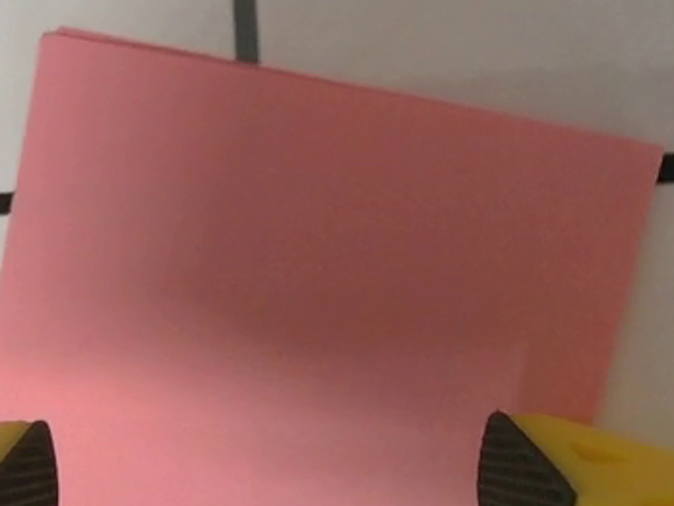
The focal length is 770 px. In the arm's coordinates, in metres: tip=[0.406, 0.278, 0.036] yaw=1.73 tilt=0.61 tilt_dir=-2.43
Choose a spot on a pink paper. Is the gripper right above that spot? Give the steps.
Pink paper: pixel (279, 284)
Going straight down, the gripper lands at: (319, 411)
Error right in the picture ≈ -0.006 m
Error up in the picture ≈ 0.019 m
Picture right, in the arm's axes = (cos(yaw), sin(yaw)) = (cos(1.73), sin(1.73)) = (-0.159, 0.987)
Picture up, in the arm's axes = (-sin(yaw), cos(yaw)) = (-0.987, -0.159)
Move = error right · picture right + error up · picture up = -0.006 · (-0.159, 0.987) + 0.019 · (-0.987, -0.159) = (-0.018, -0.009) m
Goal = tip + move = (0.406, 0.278) + (-0.018, -0.009) = (0.388, 0.269) m
Distance to move = √((-0.018)² + (-0.009)²) = 0.02012 m
Lined up (within 0.02 m)? 0.02012 ≥ 0.02, so no
